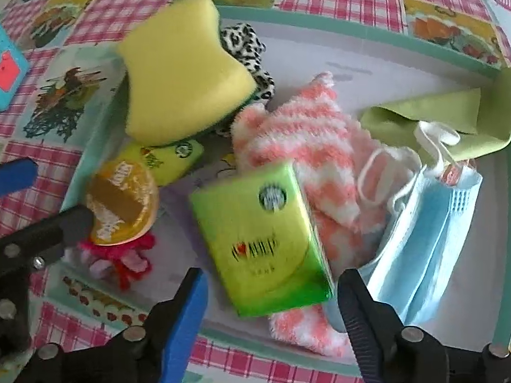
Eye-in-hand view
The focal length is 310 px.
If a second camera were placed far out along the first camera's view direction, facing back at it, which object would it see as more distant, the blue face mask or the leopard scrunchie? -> the blue face mask
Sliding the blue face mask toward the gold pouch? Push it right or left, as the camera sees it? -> left
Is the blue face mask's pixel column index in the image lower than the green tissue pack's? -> no
